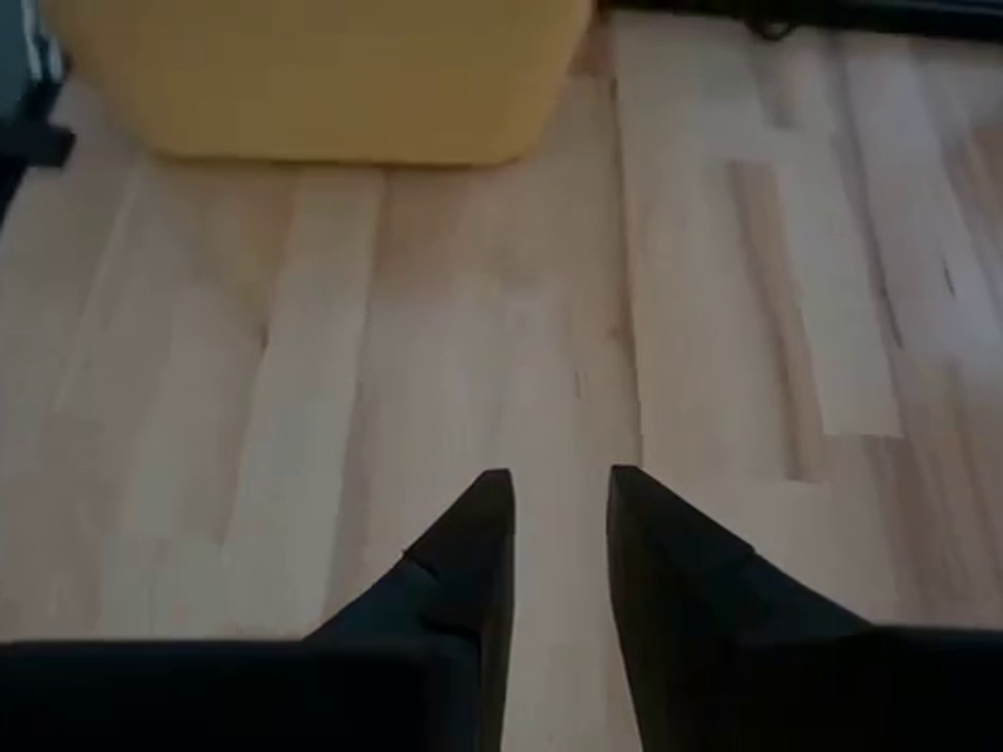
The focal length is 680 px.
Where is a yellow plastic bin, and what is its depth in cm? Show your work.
Pixel: (414, 82)
Opposite edges: (92, 82), (561, 82)
Apparent size = 561 - 92 = 469 px
Physical size ≈ 23.1 cm
Depth = focal length × physical size / apparent size = 680 × 23.1 / 469 = 33.5 cm
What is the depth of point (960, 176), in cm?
41.2
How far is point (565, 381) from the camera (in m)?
0.33
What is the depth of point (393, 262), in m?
0.36
